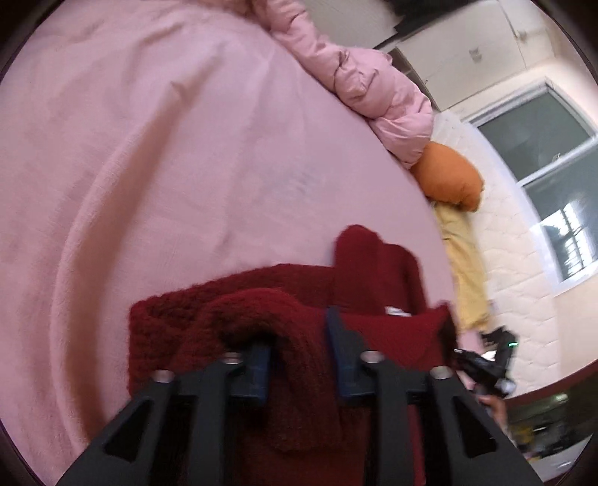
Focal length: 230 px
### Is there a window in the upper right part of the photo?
Yes, there is.

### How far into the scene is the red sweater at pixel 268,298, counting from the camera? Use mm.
Approximately 101 millimeters.

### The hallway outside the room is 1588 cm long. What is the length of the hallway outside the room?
The hallway is 1588 cm long.

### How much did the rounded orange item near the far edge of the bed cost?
The photo can't show what it cost, so I can't tell.

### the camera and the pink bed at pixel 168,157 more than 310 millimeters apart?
Nope.

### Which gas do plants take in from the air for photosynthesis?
Plants take in carbon dioxide for photosynthesis.

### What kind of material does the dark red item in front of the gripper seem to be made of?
Fabric

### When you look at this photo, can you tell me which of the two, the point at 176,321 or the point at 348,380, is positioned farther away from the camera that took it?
The point at 176,321.

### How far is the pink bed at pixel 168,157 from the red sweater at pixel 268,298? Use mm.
Approximately 119 millimeters.

